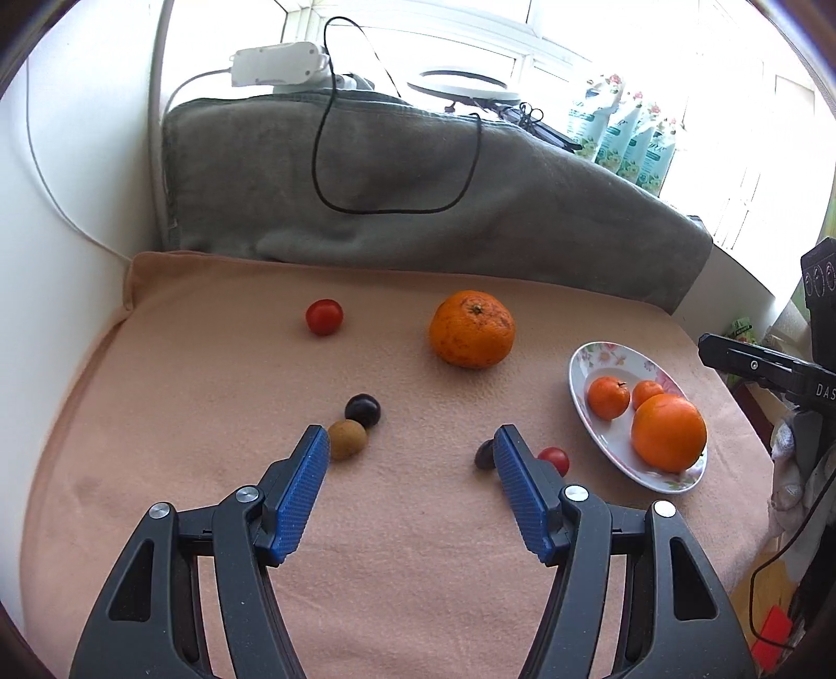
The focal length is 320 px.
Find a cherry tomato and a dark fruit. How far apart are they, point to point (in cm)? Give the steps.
Cherry tomato: at (324, 316), depth ≈ 26.7 cm
Dark fruit: at (363, 409), depth ≈ 21.1 cm
Offset across the image ≈ 8.0 cm
Depth offset = 26.7 - 21.1 = 5.6 cm
Total distance = sqrt(offset across the image^2 + depth offset^2) = sqrt(8.0^2 + 5.6^2) = 9.8 cm
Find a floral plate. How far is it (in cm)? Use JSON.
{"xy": [585, 366], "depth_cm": 27.7}
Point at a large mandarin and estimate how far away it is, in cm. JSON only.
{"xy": [472, 329], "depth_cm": 24.8}
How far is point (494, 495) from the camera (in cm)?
19.1
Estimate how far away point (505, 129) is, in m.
0.274
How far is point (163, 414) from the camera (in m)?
0.180
